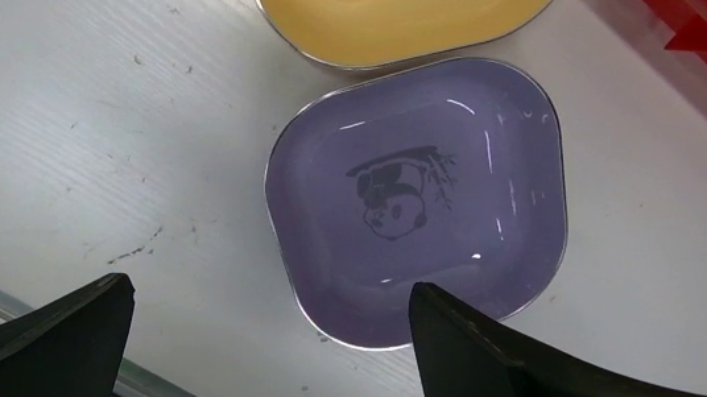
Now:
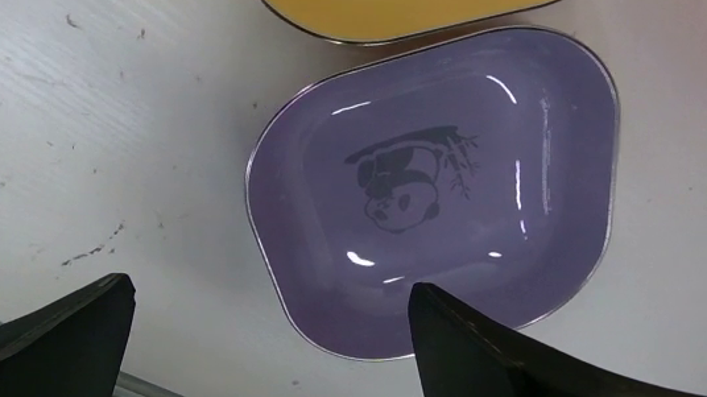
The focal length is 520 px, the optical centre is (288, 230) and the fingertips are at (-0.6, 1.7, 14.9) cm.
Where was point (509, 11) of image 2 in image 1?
[467, 44]
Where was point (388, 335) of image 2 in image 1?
[385, 328]
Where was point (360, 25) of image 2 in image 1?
[354, 56]
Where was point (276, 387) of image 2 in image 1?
[287, 393]
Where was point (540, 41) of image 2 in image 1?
[495, 72]
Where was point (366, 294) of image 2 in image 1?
[365, 292]
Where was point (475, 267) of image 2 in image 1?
[460, 268]
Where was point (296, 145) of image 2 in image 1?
[305, 157]
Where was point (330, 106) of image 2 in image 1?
[333, 124]
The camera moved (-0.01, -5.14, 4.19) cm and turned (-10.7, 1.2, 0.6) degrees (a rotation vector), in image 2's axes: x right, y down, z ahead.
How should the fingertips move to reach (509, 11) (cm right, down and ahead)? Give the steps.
Match in image 1: (467, 44)
Lens distortion: small
Corrected for the turn = (467, 44) rotated by (10.7, -1.2, -0.6) degrees = (468, -75)
Shift in y = -75 - 11 = -86 px
Pixels from centre = -75 - 230 = -305 px
Depth = (focal length × move down - pixels from centre × move ahead) / shift = (520 × (-5.14) - (-305) × 4.19) / (-86) = (-2672.8 - (-1277.95)) / (-86) = -1394.85 / (-86) = 16.2 cm
Right of the camera = (x - centre x) × depth / focal length = (509 - 288) × 16.2 / 520 = 6.9 cm
Down from the camera = (y - centre y) × depth / focal length = (11 - 230) × 16.2 / 520 = -6.8 cm
From the fingertips = (right, down, depth) - fingertips = (6.9, -6.8, 16.2) - (-0.6, 1.7, 14.9) = (7.5, -8.5, 1.3) cm
If I closed now, would that point be between the fingertips? no
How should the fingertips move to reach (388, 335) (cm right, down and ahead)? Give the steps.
Match in image 1: (385, 328)
Lens distortion: small
Corrected for the turn = (385, 328) rotated by (10.7, -1.2, -0.6) degrees = (373, 229)
Shift in y = 229 - 335 = -106 px
Pixels from centre = 229 - 230 = -1 px
Depth = (focal length × move down - pixels from centre × move ahead) / shift = (520 × (-5.14) - (-1) × 4.19) / (-106) = (-2672.8 - (-4.19)) / (-106) = -2668.61 / (-106) = 25.2 cm
Right of the camera = (x - centre x) × depth / focal length = (388 - 288) × 25.2 / 520 = 4.8 cm
Down from the camera = (y - centre y) × depth / focal length = (335 - 230) × 25.2 / 520 = 5.1 cm
From the fingertips = (right, down, depth) - fingertips = (4.8, 5.1, 25.2) - (-0.6, 1.7, 14.9) = (5.4, 3.4, 10.3) cm
If I closed now, would that point be between the fingertips? no
